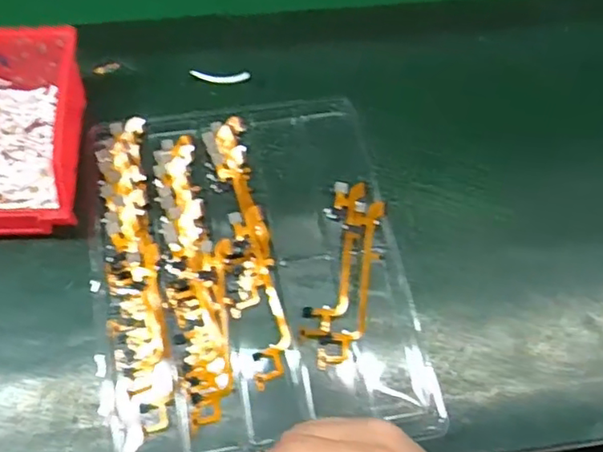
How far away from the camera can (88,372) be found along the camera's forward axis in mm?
389

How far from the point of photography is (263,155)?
0.474 m

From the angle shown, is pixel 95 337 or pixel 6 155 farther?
pixel 6 155

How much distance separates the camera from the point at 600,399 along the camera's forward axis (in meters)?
0.425

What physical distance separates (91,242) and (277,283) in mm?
140

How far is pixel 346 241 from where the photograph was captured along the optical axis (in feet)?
1.445

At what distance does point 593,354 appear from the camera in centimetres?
43.6

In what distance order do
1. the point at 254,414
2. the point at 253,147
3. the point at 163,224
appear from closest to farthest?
the point at 254,414
the point at 163,224
the point at 253,147

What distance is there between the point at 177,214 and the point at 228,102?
124 mm

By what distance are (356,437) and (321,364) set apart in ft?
0.371

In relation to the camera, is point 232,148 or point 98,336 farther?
point 232,148

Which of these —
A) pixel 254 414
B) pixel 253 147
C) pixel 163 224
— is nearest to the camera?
pixel 254 414

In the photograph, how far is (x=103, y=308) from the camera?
1.325 feet

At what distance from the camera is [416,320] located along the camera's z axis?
0.432m

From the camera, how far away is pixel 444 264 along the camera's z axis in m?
0.453

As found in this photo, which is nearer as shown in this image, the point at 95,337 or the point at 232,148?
the point at 95,337

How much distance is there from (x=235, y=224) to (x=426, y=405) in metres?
0.183

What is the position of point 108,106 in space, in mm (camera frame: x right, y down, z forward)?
(-166, -103, 489)

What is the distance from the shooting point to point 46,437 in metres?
0.372

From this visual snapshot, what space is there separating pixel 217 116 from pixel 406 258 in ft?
0.631

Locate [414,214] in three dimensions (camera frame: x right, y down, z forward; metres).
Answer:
(0.087, -0.009, 0.467)

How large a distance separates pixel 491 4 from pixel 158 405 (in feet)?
1.638

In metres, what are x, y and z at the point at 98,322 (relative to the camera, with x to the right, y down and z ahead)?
(-0.142, 0.067, 0.401)
